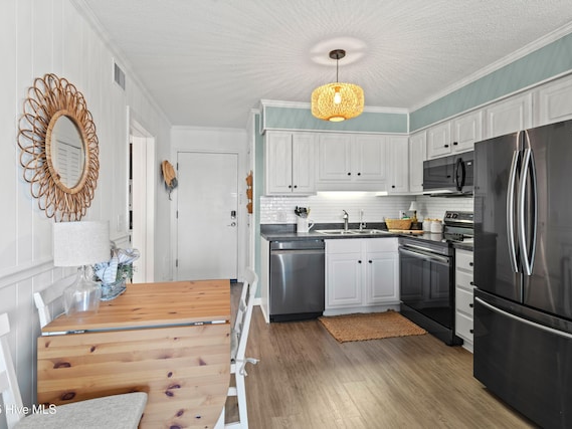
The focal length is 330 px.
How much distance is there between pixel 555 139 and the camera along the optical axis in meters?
1.75

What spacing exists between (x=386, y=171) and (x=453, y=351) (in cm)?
219

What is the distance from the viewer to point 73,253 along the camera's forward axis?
1.44 m

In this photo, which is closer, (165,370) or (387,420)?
(165,370)

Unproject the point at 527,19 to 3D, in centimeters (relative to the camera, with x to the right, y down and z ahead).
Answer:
(160, -130, 219)

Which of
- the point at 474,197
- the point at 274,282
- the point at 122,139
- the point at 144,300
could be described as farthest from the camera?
the point at 274,282

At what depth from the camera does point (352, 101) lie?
2604 millimetres

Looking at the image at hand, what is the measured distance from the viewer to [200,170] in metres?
5.21

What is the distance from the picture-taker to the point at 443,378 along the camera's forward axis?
7.91ft

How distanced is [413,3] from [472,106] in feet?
4.99

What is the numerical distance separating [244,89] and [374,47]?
4.79 ft

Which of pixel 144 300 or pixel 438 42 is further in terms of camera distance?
pixel 438 42

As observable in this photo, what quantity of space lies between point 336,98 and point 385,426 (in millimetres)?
2251

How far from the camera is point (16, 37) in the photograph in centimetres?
142

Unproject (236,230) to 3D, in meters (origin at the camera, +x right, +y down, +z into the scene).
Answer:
(-0.80, 0.26, 5.35)

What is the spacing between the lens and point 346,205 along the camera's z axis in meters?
4.43

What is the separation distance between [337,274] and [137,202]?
252 centimetres

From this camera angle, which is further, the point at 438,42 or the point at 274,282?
the point at 274,282

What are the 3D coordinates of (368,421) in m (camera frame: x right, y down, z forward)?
(0.49, 1.22, 1.94)

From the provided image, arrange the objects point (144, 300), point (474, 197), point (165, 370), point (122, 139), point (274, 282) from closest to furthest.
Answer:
point (165, 370), point (144, 300), point (474, 197), point (122, 139), point (274, 282)

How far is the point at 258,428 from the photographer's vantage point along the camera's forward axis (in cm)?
187

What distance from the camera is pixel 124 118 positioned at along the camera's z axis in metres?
2.82

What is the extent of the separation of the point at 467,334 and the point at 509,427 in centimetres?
96
